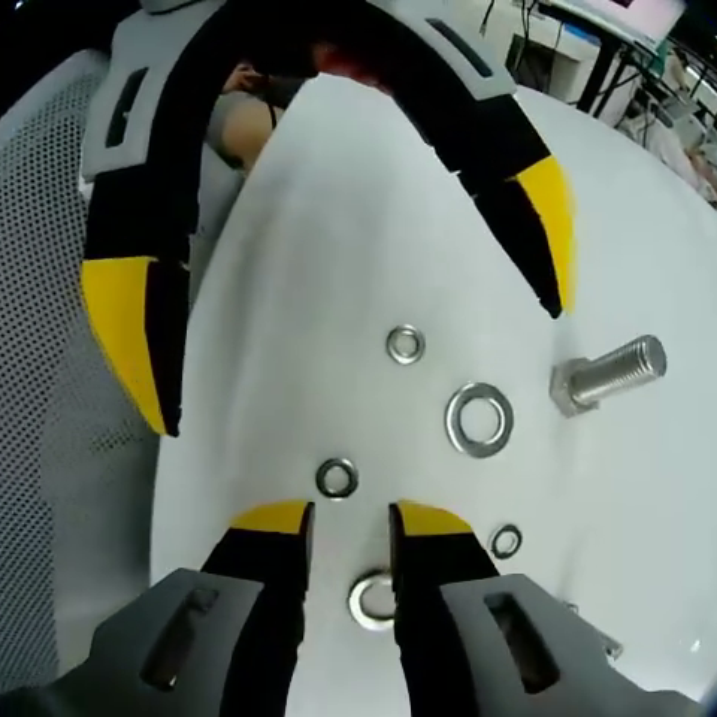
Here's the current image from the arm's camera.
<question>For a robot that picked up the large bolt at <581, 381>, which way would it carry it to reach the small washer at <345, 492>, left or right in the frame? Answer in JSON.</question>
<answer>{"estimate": "left"}</answer>
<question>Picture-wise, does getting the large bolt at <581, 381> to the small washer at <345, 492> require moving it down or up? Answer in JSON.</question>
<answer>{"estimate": "down"}</answer>
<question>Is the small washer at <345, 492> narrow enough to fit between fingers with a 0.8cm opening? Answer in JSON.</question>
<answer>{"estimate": false}</answer>
